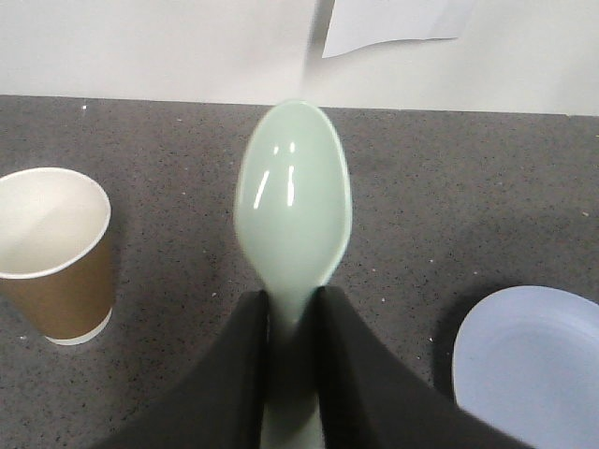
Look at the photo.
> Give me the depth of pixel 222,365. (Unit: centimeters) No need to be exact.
8
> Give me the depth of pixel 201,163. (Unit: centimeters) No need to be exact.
51
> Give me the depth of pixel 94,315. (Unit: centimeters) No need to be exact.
34
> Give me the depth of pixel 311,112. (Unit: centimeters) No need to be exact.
14
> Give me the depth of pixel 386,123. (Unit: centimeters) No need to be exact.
61
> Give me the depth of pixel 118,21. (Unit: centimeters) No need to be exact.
48
